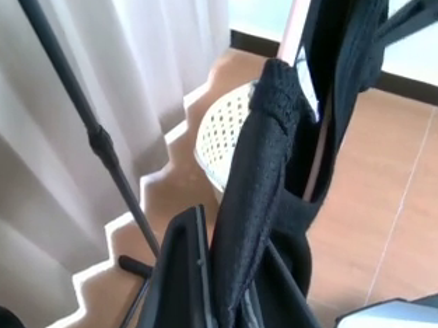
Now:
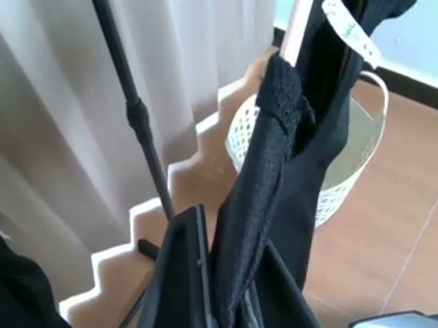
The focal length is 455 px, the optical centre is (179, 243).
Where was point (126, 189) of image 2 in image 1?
[100, 207]
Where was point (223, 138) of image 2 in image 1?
[192, 146]
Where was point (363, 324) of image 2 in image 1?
[350, 317]
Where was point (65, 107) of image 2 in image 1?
[27, 137]
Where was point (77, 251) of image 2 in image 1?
[57, 275]
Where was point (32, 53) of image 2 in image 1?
out of view
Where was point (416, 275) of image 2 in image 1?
[395, 260]
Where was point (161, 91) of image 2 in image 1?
[124, 108]
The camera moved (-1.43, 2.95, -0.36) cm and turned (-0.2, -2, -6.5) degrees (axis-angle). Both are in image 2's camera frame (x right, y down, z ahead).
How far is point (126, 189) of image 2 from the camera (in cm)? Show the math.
Match in image 1: (100, 207)
Lens distortion: small
With the camera's turn undone = (100, 207) rotated by (0.2, 2, 6.5) degrees = (121, 198)
Parallax in y = 198 − 189 = 9 px, too small to triangulate
Estimated depth ≈ 130.9 cm
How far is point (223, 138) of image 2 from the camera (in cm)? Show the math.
Match in image 1: (192, 146)
Lens distortion: small
With the camera's turn undone = (192, 146) rotated by (0.2, 2, 6.5) degrees = (219, 147)
Parallax in y = 147 − 138 = 9 px, too small to triangulate
Estimated depth ≈ 165.5 cm
